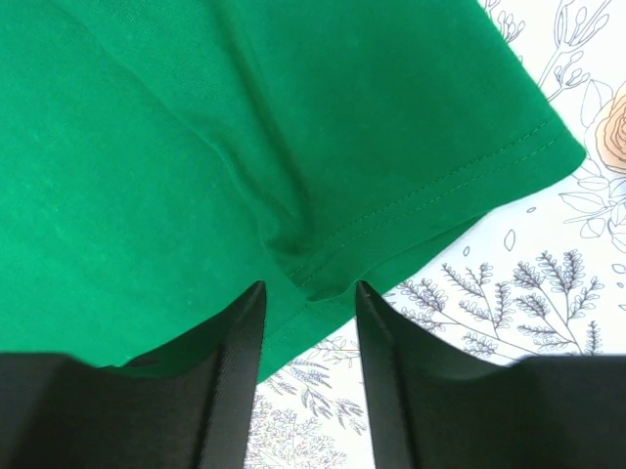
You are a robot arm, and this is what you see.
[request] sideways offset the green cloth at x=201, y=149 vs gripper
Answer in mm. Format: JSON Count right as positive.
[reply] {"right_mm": -44}
